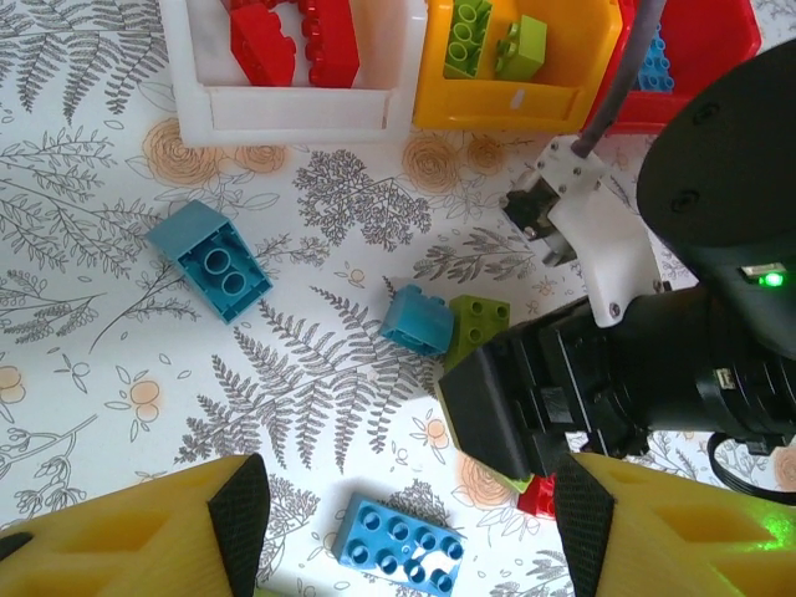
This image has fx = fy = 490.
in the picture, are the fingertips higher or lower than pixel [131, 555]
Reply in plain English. In the picture, the fingertips appear higher than pixel [131, 555].
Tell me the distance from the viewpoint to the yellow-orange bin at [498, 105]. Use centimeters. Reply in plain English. The depth of the yellow-orange bin at [498, 105] is 29.3 centimetres.
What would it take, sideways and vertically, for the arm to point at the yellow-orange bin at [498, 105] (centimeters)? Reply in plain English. To point right at the yellow-orange bin at [498, 105], I need to shift 5.6 centimetres right and 5.0 centimetres up.
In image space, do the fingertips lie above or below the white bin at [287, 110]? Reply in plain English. In the image, the fingertips are below the white bin at [287, 110].
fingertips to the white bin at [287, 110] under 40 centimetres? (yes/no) Yes
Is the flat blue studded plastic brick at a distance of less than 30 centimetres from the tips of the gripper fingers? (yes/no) Yes
